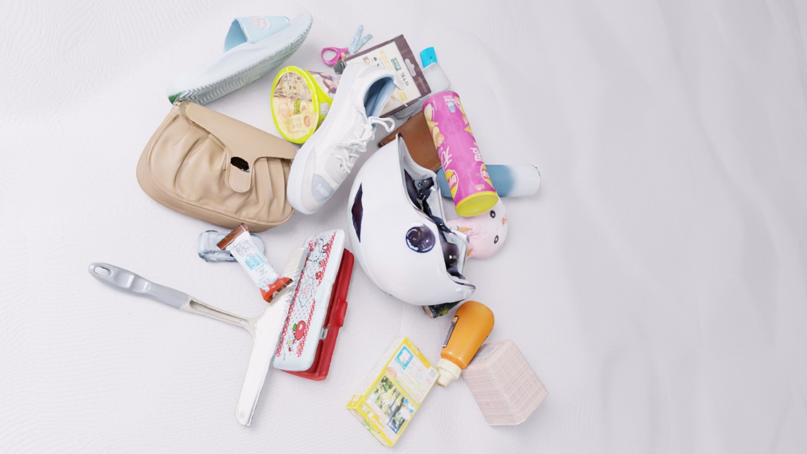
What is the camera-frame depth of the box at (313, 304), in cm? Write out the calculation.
Edges: (339, 229), (297, 375)
Physical size parallel to the image plane ≈ 21.2 cm
Size in pixels = sqrt((339 - 297)^2 + (375 - 229)^2) = 152 px
Focal length ≈ 580 px
Distance from the camera = focal length * physical size / size in pixels = 580 * 21.2 / 152 = 80.9 cm
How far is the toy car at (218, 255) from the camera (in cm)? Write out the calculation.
Edges: (197, 245), (264, 245)
Physical size parallel to the image plane ≈ 9.2 cm
Size in pixels = 264 - 197 = 67 px
Distance from the camera = focal length * physical size / size in pixels = 580 * 9.2 / 67 = 79.6 cm
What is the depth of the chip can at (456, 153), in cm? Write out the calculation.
Edges: (434, 93), (482, 213)
Physical size parallel to the image plane ≈ 21.7 cm
Size in pixels = sqrt((482 - 434)^2 + (213 - 93)^2) = 129 px
Distance from the camera = focal length * physical size / size in pixels = 580 * 21.7 / 129 = 97.6 cm
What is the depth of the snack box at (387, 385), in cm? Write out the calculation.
Edges: (423, 353), (367, 429)
Physical size parallel to the image plane ≈ 14.2 cm
Size in pixels = sqrt((423 - 367)^2 + (429 - 353)^2) = 94 px
Distance from the camera = focal length * physical size / size in pixels = 580 * 14.2 / 94 = 87.6 cm
